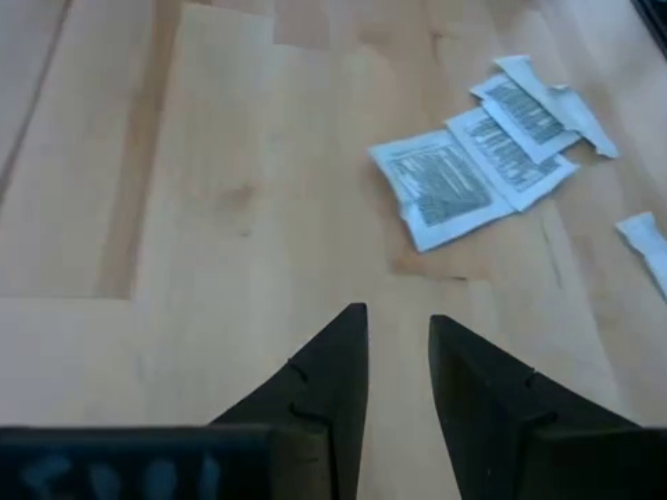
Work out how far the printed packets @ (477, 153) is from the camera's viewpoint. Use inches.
About 8.2 inches from the camera.
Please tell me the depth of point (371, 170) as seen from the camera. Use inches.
Depth: 7.5 inches.
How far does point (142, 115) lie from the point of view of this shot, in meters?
Its depth is about 0.179 meters.
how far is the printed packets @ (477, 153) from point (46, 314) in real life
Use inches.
That's roughly 7.1 inches.
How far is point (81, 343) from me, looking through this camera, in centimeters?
I'd say 13.5 centimeters.
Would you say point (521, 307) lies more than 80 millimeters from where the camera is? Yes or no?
Yes
